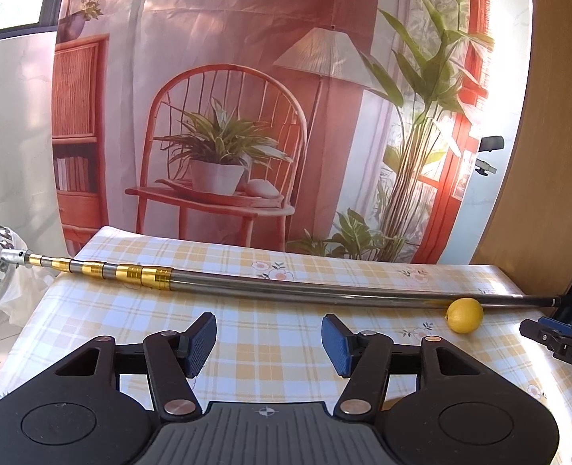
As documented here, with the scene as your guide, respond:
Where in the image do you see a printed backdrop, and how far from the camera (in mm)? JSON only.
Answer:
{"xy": [232, 118], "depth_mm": 678}

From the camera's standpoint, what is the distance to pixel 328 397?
269mm

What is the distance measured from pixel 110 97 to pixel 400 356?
81.5 centimetres

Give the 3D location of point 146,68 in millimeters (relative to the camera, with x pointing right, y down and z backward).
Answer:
(-332, -410, -595)

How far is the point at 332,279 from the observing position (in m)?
0.470

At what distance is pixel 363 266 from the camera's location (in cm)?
52.7

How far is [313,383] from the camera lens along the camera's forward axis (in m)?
0.283

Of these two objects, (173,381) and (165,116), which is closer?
(173,381)

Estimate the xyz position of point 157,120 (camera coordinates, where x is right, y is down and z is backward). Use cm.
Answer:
(-31.5, -28.5, -66.0)

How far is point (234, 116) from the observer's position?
67.5cm

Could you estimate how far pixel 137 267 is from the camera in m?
0.358

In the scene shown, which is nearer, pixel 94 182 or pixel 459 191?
pixel 94 182

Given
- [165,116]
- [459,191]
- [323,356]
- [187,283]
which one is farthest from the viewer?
[459,191]

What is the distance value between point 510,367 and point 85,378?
1.656 feet

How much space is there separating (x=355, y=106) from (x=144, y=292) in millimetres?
617

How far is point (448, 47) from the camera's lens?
0.591 meters

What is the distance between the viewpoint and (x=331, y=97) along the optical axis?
664 millimetres

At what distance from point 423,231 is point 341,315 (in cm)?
56.1
